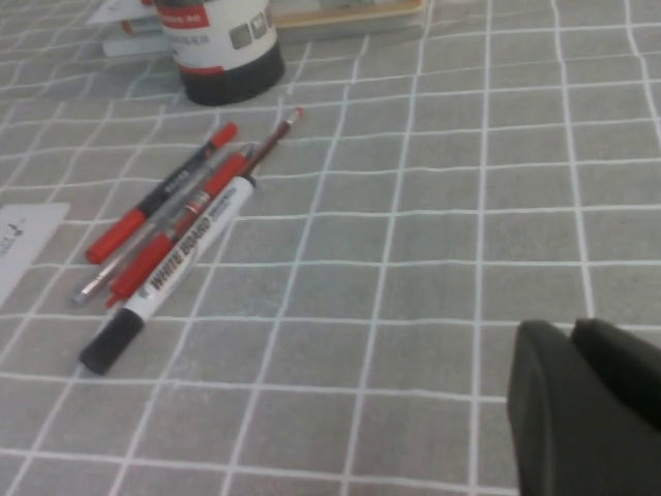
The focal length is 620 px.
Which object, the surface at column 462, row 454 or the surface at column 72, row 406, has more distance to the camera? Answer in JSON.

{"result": "surface at column 72, row 406"}

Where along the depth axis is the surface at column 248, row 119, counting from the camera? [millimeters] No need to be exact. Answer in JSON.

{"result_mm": 450}

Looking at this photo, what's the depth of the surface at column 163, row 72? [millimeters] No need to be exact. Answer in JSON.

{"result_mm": 534}

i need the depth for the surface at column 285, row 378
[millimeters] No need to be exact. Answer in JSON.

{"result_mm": 280}

